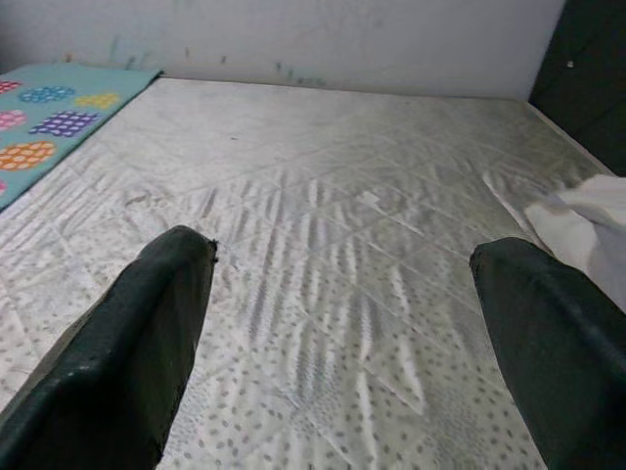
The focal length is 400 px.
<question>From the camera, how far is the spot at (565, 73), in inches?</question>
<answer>44.1 inches</answer>
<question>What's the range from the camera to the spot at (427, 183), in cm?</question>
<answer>85.7 centimetres</answer>
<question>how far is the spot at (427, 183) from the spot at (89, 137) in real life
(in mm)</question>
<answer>784 millimetres</answer>
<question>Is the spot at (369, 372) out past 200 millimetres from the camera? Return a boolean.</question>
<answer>true</answer>
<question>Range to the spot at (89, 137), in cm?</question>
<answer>94.1 centimetres</answer>
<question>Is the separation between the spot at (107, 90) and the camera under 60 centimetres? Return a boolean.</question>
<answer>false</answer>
